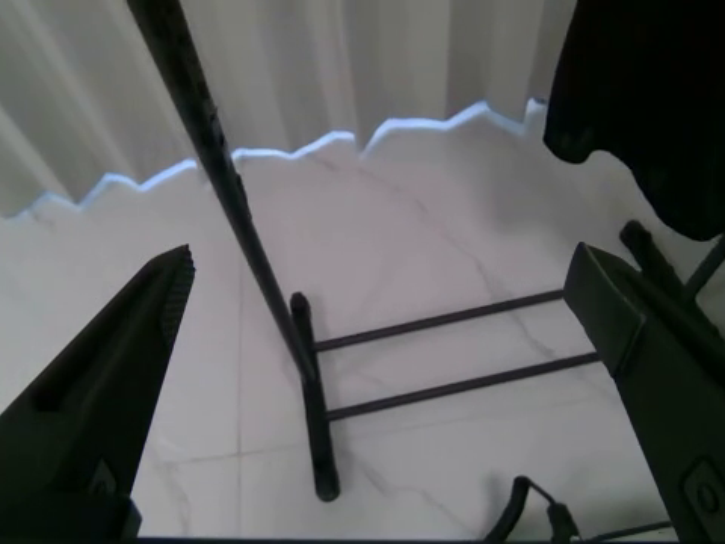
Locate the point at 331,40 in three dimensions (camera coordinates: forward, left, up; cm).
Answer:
(103.9, 6.7, 49.3)

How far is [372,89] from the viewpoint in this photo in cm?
115.2

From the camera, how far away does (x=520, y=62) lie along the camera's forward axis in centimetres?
113.2

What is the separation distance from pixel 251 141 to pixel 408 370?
70.2 centimetres

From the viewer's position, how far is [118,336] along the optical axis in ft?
0.556

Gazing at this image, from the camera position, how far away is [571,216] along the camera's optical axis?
1.111 metres

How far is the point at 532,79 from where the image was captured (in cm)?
119.6

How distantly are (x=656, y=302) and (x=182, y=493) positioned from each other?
843 mm

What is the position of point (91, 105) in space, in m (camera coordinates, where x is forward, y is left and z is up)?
(1.074, 0.613, 0.377)

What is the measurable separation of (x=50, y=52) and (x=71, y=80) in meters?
0.067

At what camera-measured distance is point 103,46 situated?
99.0 centimetres

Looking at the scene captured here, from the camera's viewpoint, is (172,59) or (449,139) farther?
(449,139)

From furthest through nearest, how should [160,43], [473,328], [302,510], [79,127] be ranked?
[79,127] > [473,328] > [302,510] > [160,43]

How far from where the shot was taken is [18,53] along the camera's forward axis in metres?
0.970

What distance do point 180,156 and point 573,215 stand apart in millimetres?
970

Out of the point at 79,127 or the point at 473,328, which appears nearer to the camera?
the point at 473,328

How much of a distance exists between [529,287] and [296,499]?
60.2 centimetres

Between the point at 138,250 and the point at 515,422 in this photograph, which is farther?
the point at 138,250

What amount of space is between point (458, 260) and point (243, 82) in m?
0.614

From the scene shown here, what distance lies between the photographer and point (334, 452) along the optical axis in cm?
84.1

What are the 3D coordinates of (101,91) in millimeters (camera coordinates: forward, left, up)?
(1063, 582, 403)

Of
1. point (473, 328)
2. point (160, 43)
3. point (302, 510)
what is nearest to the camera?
point (160, 43)

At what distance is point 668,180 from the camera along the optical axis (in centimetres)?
66.4
